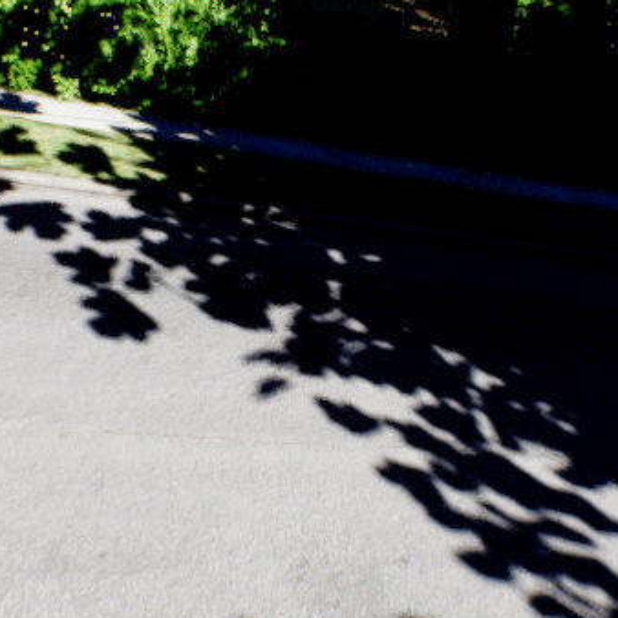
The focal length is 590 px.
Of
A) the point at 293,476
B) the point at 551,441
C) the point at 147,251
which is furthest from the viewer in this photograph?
the point at 147,251

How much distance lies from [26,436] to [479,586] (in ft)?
12.5

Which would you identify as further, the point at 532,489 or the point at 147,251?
the point at 147,251

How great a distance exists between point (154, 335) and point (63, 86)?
6.72m

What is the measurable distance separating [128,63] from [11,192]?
12.7ft

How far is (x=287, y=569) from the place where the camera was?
4.36 metres

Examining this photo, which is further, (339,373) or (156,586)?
(339,373)

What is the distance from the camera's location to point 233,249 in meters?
7.83

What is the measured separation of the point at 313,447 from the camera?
536 cm

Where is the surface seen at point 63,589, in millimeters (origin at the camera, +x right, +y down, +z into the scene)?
(-1644, 1866, 3839)

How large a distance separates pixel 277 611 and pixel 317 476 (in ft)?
4.09

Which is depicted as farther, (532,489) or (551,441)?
(551,441)

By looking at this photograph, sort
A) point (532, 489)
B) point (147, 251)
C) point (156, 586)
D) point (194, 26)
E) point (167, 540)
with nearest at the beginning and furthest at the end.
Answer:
point (156, 586), point (167, 540), point (532, 489), point (147, 251), point (194, 26)

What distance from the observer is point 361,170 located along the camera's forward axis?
10.9m

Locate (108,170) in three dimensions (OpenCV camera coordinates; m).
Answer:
(-3.00, -2.06, 8.57)

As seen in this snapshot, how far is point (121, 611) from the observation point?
12.6 feet

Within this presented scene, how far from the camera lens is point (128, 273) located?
6834 mm

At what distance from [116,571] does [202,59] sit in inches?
356

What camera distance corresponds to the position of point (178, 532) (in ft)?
14.3

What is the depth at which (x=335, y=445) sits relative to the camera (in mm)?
5447

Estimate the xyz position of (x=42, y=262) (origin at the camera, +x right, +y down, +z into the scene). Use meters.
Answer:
(-3.08, -0.54, 6.61)

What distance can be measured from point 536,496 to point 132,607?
369 cm

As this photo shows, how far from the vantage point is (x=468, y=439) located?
594cm
